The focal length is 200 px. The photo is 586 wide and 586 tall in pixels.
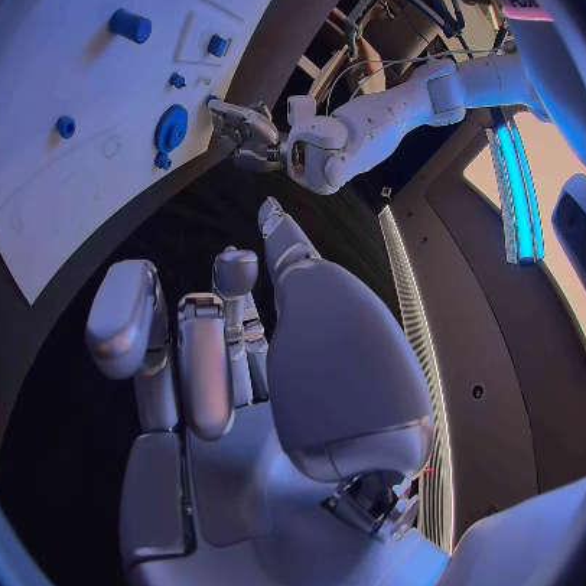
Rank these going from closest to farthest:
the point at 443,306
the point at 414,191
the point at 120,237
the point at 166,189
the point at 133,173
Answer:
the point at 133,173
the point at 120,237
the point at 166,189
the point at 443,306
the point at 414,191

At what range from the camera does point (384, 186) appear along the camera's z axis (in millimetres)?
2498

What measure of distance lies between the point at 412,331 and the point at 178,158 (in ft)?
5.892

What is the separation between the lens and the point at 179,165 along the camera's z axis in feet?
0.970

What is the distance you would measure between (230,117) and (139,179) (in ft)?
0.533

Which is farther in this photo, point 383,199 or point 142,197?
point 383,199

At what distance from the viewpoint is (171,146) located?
8.30 inches

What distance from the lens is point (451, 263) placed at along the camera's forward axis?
1.407 m

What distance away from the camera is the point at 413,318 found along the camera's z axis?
1.547 metres

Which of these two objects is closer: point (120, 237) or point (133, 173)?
point (133, 173)

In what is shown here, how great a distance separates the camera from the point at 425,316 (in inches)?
57.21

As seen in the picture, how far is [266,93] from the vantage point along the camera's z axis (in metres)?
0.457

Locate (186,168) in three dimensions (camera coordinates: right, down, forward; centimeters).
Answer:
(-22.2, -21.1, 34.0)

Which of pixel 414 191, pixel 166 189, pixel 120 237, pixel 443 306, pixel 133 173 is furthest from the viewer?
pixel 414 191

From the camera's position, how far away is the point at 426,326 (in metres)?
1.401

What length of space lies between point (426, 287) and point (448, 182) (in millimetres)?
1182

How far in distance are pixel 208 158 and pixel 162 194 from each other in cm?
16.2

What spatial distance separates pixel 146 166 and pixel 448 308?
183.5cm

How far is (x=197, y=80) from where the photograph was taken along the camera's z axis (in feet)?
0.621

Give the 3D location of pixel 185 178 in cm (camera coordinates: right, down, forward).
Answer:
(-23.7, -20.4, 36.2)

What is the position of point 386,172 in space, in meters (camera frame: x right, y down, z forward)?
(1.342, -1.366, 2.404)

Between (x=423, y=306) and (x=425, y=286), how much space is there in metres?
0.175
